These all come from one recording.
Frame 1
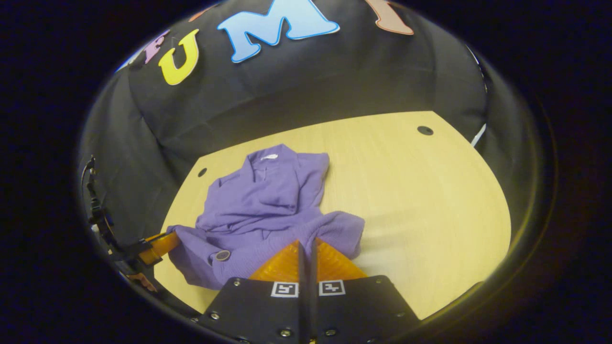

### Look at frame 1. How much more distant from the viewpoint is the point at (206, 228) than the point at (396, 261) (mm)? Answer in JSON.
{"result_mm": 98}

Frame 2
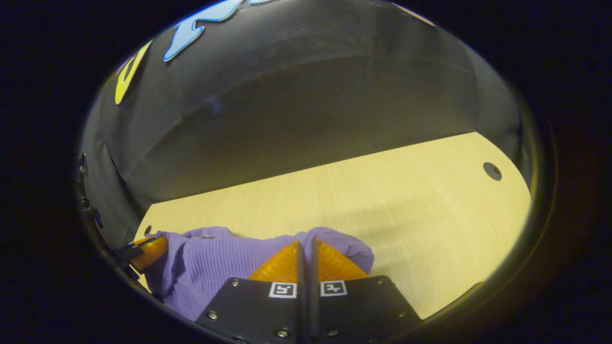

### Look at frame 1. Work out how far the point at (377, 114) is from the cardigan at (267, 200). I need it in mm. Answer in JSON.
{"result_mm": 498}

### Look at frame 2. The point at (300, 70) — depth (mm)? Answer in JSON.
{"result_mm": 159}

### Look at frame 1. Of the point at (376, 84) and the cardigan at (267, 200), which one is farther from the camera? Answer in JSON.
{"result": "point at (376, 84)"}

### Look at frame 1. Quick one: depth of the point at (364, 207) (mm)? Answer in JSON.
{"result_mm": 268}

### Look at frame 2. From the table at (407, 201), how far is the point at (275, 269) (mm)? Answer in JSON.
{"result_mm": 173}

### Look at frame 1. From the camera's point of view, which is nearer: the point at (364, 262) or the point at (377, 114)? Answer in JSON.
{"result": "point at (364, 262)"}

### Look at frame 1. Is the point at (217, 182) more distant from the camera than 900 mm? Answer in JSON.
{"result": false}

